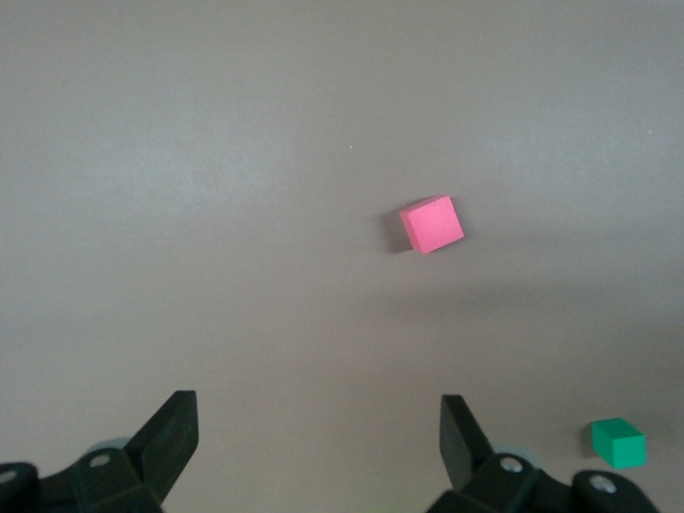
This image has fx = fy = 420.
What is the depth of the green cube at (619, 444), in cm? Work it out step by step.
True size ~ 7.4 cm
Opposite edges: (619, 418), (619, 468)
Size in the image = 468 - 418 = 50 px
Distance from the camera = focal length * true size / size in the image = 420 * 7.4 / 50 = 62.2 cm
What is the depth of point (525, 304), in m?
0.626
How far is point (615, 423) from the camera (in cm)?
64.5
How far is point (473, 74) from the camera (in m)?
0.574
